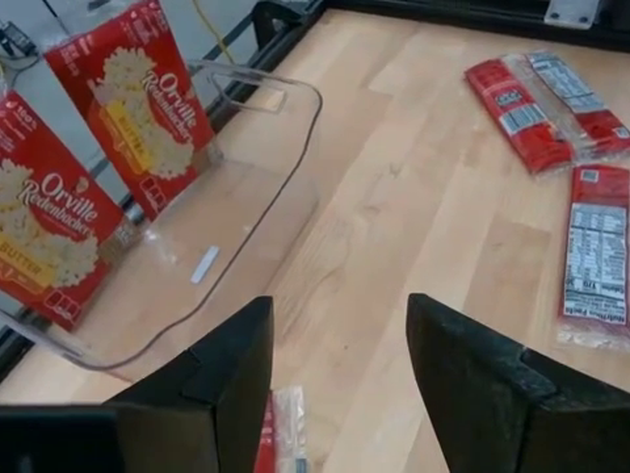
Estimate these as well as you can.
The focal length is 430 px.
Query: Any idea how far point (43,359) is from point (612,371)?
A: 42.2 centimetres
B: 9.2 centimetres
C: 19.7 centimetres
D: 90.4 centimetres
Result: A: 42.2 centimetres
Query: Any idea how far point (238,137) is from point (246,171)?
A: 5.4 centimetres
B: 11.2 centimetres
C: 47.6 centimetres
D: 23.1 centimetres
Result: A: 5.4 centimetres
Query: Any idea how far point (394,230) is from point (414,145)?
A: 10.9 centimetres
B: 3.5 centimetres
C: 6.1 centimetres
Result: A: 10.9 centimetres
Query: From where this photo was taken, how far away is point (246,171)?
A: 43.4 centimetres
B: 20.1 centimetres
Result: A: 43.4 centimetres
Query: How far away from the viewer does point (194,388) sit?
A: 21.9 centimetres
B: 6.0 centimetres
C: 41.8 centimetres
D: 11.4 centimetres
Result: B: 6.0 centimetres
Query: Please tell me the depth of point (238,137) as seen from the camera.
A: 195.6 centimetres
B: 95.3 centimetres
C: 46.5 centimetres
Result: C: 46.5 centimetres
